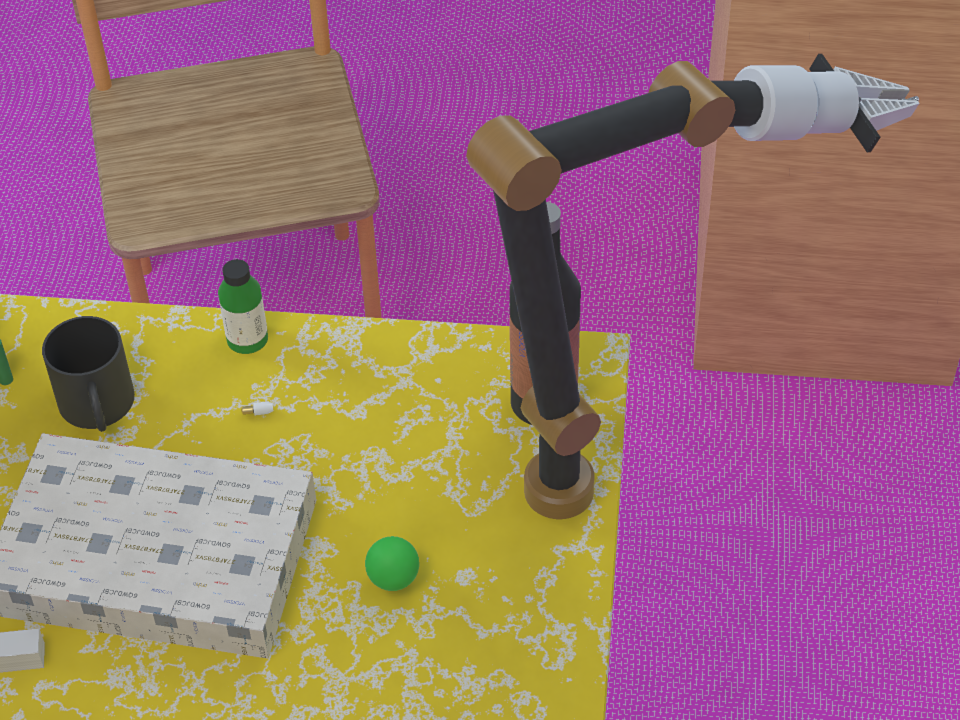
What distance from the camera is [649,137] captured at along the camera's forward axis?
1.75 m

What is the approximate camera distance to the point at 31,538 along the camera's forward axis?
1.98m

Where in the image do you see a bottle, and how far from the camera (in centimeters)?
[242, 308], 214.9 centimeters

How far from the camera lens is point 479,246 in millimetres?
3623

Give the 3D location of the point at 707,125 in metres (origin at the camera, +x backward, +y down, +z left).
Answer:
(-1.800, -0.222, -0.215)

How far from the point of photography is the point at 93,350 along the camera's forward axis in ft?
7.11

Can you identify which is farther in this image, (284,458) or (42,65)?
(42,65)

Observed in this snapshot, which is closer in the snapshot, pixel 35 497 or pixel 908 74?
pixel 35 497

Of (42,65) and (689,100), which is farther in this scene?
(42,65)

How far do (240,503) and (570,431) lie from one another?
0.36m

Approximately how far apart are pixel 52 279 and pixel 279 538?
1.75 meters

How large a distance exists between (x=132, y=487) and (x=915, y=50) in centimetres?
141.6

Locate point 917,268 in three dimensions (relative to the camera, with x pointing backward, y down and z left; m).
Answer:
(-3.157, -0.152, -0.727)

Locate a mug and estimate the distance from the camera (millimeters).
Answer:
[95, 388], 2073 millimeters

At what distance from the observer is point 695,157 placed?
377.1cm

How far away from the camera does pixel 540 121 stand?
3848 millimetres

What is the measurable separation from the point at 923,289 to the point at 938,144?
0.33 m

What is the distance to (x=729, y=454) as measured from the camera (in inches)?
129.45

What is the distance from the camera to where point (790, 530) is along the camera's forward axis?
318.2 centimetres
